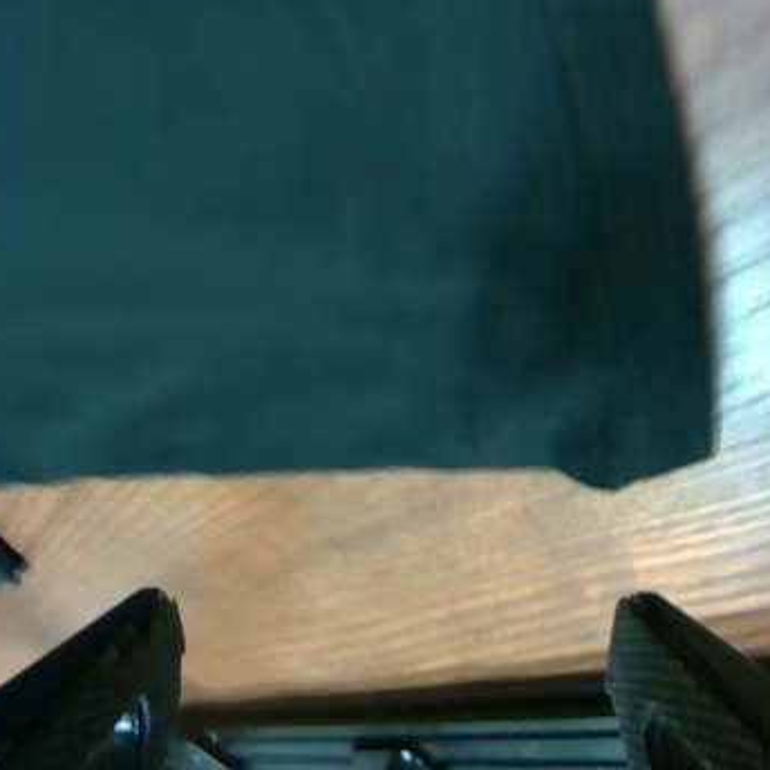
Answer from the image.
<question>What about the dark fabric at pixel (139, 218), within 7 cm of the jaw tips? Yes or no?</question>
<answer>No.</answer>
